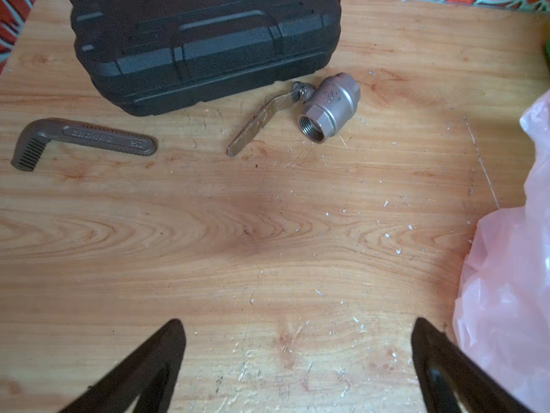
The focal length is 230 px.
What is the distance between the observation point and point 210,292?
21.6cm

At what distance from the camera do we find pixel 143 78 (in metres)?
0.213

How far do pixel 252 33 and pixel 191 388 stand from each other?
11.22 inches

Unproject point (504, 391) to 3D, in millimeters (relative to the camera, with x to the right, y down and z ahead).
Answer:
(60, 45, 56)

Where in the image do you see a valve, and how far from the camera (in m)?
[329,105], 0.217 m

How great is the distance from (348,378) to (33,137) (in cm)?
36.5

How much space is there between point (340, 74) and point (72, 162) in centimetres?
28.6

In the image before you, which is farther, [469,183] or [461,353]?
[469,183]

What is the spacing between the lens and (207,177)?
0.807ft

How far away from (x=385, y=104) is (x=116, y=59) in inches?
10.85

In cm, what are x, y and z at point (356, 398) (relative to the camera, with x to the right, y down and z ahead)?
(6.9, 15.1, 19.2)

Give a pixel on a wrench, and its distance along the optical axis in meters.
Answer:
[82, 141], 0.248 meters

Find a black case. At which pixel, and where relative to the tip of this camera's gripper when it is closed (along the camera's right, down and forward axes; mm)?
(204,50), offset (-70, -177, 111)

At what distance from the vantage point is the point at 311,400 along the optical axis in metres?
0.192

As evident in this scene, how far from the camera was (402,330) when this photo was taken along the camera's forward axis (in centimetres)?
20.4

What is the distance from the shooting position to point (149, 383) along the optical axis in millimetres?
85

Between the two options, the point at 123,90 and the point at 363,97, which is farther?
the point at 363,97

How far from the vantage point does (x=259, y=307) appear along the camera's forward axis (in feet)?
0.695

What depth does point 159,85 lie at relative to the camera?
0.733 feet

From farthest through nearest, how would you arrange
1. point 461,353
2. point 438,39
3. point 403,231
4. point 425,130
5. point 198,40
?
point 438,39 → point 425,130 → point 403,231 → point 198,40 → point 461,353
